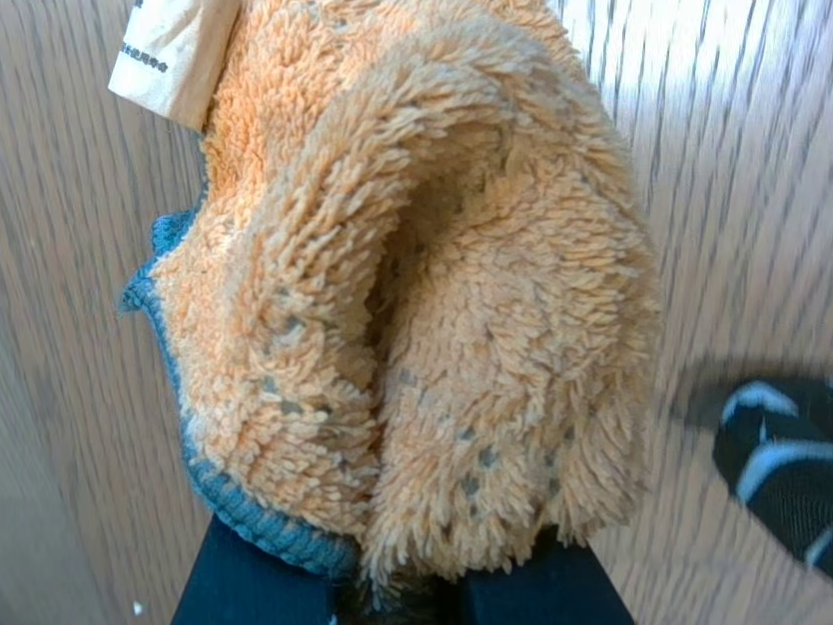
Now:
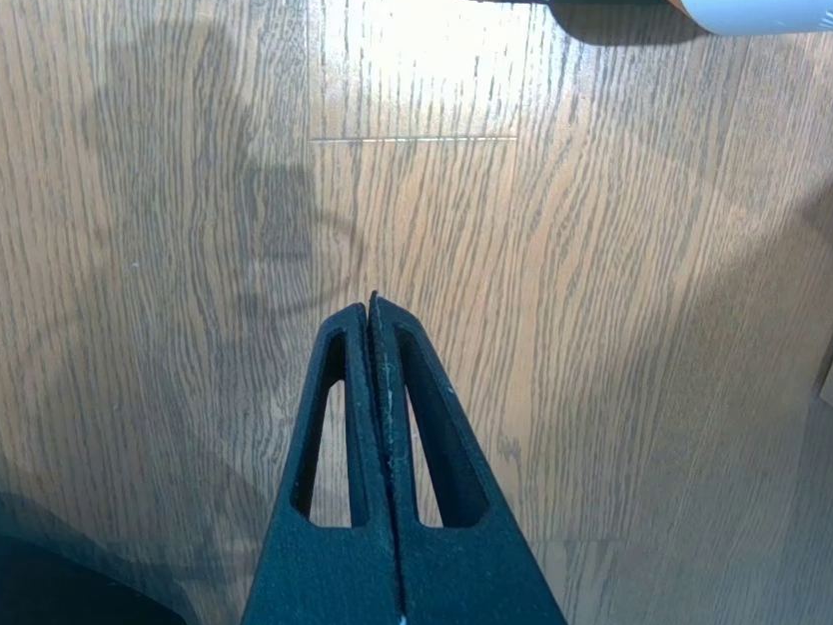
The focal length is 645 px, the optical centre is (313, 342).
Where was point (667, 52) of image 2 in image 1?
out of view
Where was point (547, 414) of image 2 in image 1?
out of view
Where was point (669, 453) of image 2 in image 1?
out of view
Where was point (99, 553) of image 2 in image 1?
out of view
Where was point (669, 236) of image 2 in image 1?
out of view
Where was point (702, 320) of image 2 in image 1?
out of view
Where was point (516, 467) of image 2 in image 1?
out of view
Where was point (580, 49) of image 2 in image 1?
out of view
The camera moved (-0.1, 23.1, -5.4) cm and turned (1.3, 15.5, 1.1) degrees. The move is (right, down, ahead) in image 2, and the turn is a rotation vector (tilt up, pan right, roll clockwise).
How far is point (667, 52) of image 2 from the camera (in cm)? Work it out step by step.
Same point in image 1: out of view, so can't triangulate
Depth ≈ 36.9 cm
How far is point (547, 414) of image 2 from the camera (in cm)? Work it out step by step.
Same point in image 1: out of view, so can't triangulate
Depth ≈ 46.5 cm
